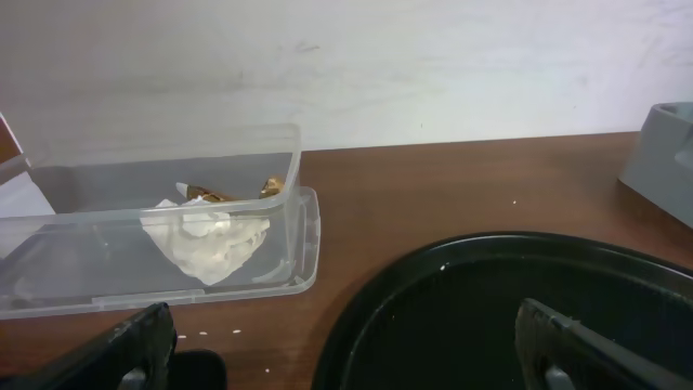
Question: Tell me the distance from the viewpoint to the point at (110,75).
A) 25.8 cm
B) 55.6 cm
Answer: B

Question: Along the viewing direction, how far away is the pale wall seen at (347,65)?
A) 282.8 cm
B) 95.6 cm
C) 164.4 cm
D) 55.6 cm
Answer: D

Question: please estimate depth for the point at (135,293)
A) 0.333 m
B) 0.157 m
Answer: A

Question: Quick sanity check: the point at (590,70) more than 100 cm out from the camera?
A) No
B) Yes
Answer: A

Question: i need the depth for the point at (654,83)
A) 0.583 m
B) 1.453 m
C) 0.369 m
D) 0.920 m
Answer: A

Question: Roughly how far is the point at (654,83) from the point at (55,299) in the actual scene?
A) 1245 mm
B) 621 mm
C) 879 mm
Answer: C

